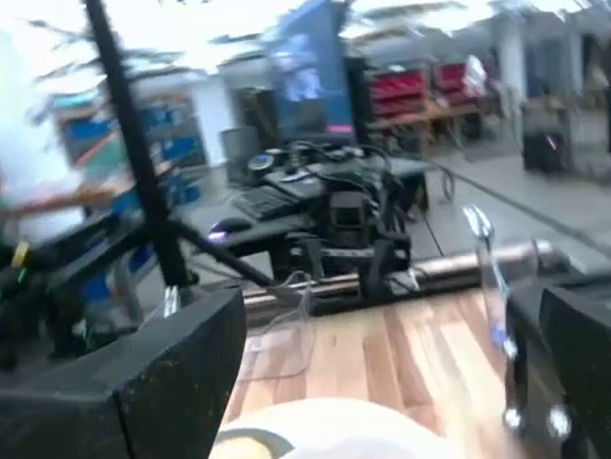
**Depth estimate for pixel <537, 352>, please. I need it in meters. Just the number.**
0.37

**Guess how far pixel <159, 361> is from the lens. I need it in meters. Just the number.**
0.08

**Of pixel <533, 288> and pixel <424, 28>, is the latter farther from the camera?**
Yes.

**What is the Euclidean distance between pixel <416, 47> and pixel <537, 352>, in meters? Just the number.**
4.61

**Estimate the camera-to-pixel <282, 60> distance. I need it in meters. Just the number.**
1.49

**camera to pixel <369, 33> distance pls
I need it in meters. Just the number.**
4.37

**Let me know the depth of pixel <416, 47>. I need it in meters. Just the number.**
4.42

